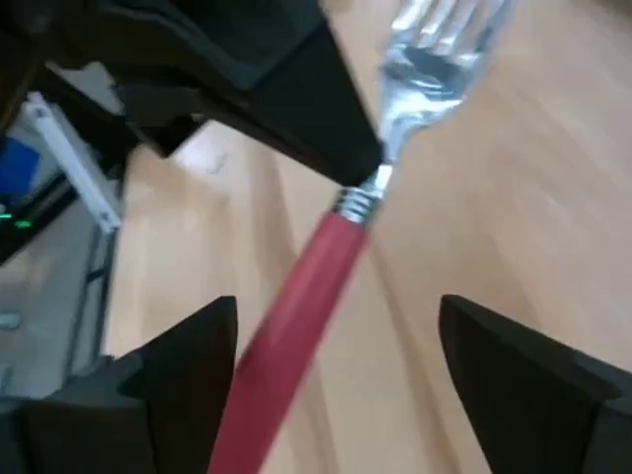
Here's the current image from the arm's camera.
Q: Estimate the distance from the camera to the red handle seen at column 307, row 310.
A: About 0.106m.
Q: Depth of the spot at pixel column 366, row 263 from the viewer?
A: About 0.214m.
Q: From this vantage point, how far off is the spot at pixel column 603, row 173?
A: About 0.167m.
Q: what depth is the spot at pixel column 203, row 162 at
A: About 0.366m.
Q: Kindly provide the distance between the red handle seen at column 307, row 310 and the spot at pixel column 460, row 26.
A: About 0.084m.
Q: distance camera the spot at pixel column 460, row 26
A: About 0.114m.
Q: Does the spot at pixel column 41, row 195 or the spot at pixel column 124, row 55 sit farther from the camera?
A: The spot at pixel column 41, row 195.
